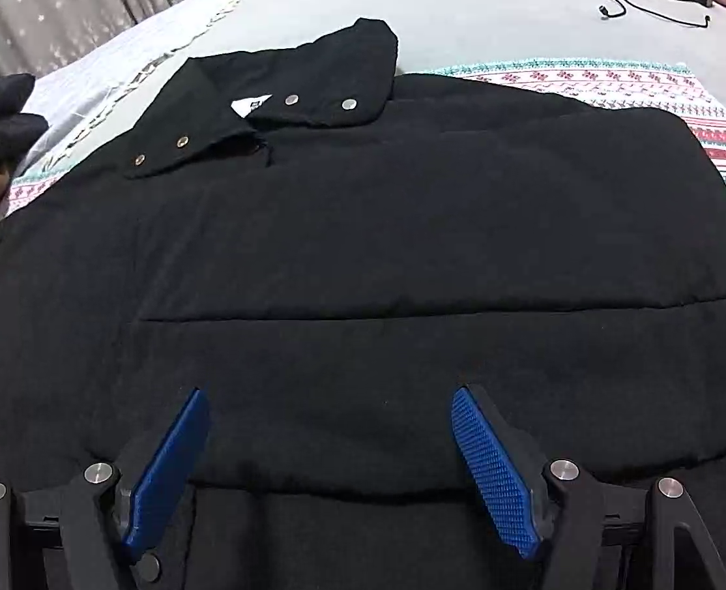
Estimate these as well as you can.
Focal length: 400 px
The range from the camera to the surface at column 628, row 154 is 0.19 meters.
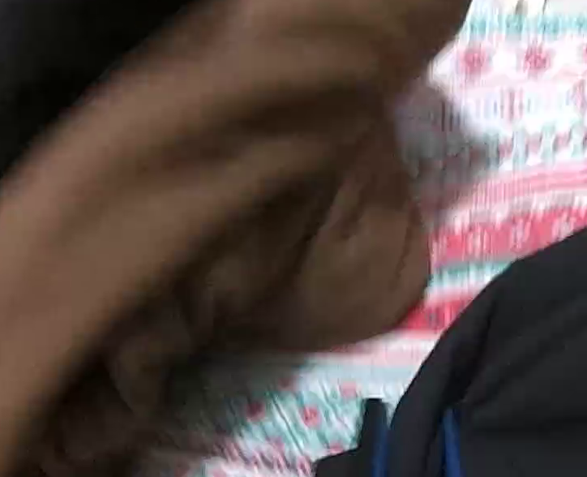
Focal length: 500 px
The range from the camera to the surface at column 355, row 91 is 0.13 meters.
